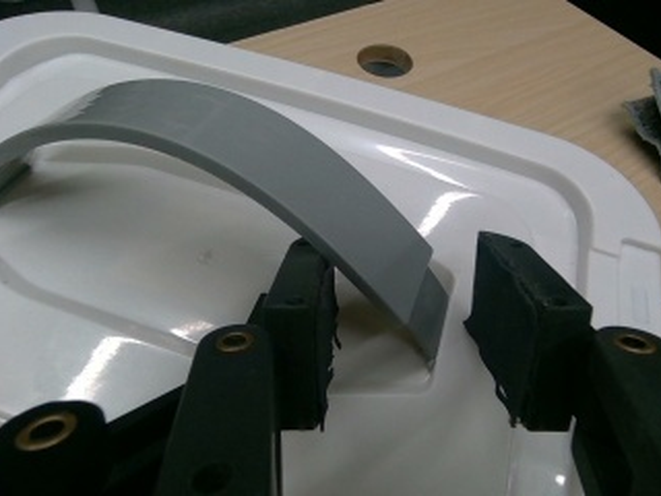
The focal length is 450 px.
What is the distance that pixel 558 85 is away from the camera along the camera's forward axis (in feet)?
1.256

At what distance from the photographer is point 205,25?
1539 mm

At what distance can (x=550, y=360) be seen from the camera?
7.3 centimetres

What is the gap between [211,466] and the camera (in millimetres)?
50

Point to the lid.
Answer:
[85,311]

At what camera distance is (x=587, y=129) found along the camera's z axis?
1.157 feet

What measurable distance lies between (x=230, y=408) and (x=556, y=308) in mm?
52

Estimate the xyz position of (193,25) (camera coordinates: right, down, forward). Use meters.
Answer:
(-0.455, -0.744, 1.536)

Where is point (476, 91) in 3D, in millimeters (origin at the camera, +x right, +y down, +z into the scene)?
(125, -134, 374)

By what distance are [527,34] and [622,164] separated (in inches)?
7.09

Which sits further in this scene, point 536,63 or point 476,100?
point 536,63

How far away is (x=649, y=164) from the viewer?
1.089 feet

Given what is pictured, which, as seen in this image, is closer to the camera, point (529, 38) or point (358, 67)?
point (358, 67)

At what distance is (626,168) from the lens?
0.329 meters

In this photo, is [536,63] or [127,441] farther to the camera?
[536,63]

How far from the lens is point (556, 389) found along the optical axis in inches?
2.95

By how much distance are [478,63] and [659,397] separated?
0.402 metres

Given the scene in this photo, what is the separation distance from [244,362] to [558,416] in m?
0.056
